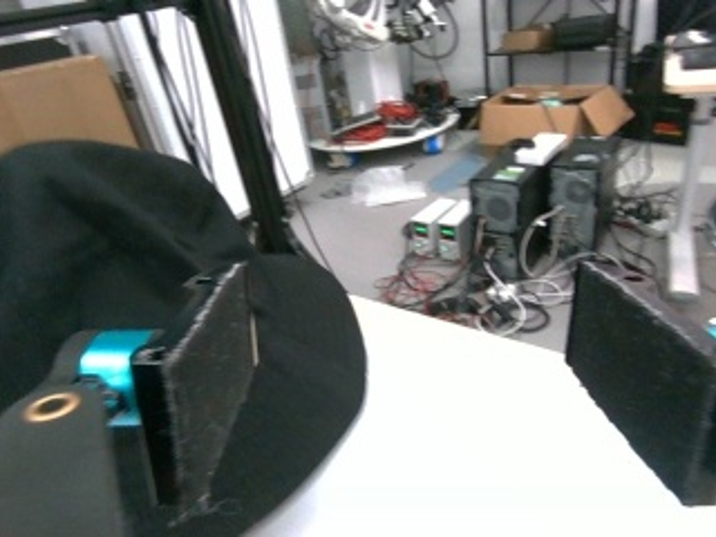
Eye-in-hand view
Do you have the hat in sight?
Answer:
yes
